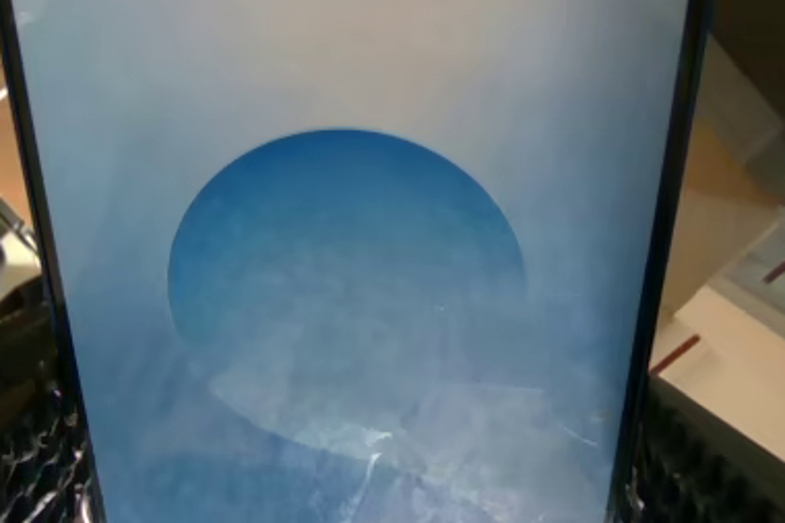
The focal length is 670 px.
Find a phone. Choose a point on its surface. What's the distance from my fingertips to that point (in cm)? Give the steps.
Where the fingertips would meet: at (348, 410), depth ≈ 9.5 cm
Phone: at (352, 54), depth ≈ 7.5 cm
Forward = object depth - fingertip depth = 7.5 - 9.5 = -2.0 cm
Right of the fingertips ≈ 0.1 cm
Down from the fingertips ≈ -4.7 cm
Total distance = √(forward² + right² + down²) = √((-2.0)² + 0.1² + (-4.7)²) = 5.1 cm
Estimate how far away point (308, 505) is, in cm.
9.5
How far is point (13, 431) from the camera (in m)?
0.075
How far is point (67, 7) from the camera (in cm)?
7.4
